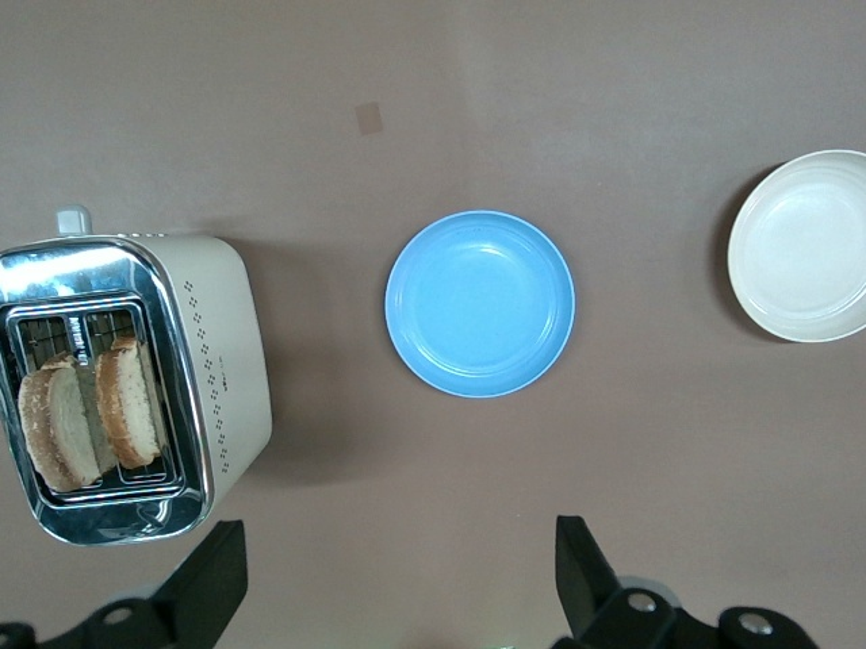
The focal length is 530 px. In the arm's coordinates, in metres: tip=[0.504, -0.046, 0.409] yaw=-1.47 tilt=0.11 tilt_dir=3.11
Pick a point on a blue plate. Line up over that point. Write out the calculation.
Blue plate: pixel (479, 296)
Going straight down, the gripper lands at: (433, 313)
Error right in the picture ≈ 0.050 m
Error up in the picture ≈ 0.017 m
Picture right, in the arm's axes = (cos(yaw), sin(yaw)) = (cos(-1.47), sin(-1.47)) = (0.101, -0.995)
Picture up, in the arm's axes = (-sin(yaw), cos(yaw)) = (0.995, 0.101)
Move = error right × picture right + error up × picture up = 0.050 × (0.101, -0.995) + 0.017 × (0.995, 0.101) = (0.022, -0.048) m
Goal = tip + move = (0.504, -0.046) + (0.022, -0.048) = (0.526, -0.094) m
Distance to move = √(0.022² + (-0.048)²) = 0.053 m
Already lined up (within 0.02 m)? 0.053 ≥ 0.02, so no
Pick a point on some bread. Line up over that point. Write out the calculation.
Bread: pixel (122, 386)
Going straight down, the gripper lands at: (433, 313)
Error right in the picture ≈ -0.221 m
Error up in the picture ≈ -0.016 m
Picture right, in the arm's axes = (cos(yaw), sin(yaw)) = (cos(-1.47), sin(-1.47)) = (0.101, -0.995)
Picture up, in the arm's axes = (-sin(yaw), cos(yaw)) = (0.995, 0.101)
Move = error right × picture right + error up × picture up = -0.221 × (0.101, -0.995) + (-0.016) × (0.995, 0.101) = (-0.038, 0.218) m
Goal = tip + move = (0.504, -0.046) + (-0.038, 0.218) = (0.466, 0.172) m
Distance to move = √((-0.038)² + 0.218²) = 0.221 m
Already lined up (within 0.02 m)? 0.221 ≥ 0.02, so no
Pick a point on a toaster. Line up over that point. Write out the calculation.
Toaster: pixel (79, 290)
Going straight down, the gripper lands at: (433, 313)
Error right in the picture ≈ -0.259 m
Error up in the picture ≈ 0.051 m
Picture right, in the arm's axes = (cos(yaw), sin(yaw)) = (cos(-1.47), sin(-1.47)) = (0.101, -0.995)
Picture up, in the arm's axes = (-sin(yaw), cos(yaw)) = (0.995, 0.101)
Move = error right × picture right + error up × picture up = -0.259 × (0.101, -0.995) + 0.051 × (0.995, 0.101) = (0.025, 0.263) m
Goal = tip + move = (0.504, -0.046) + (0.025, 0.263) = (0.529, 0.217) m
Distance to move = √(0.025² + 0.263²) = 0.264 m
Already lined up (within 0.02 m)? 0.264 ≥ 0.02, so no
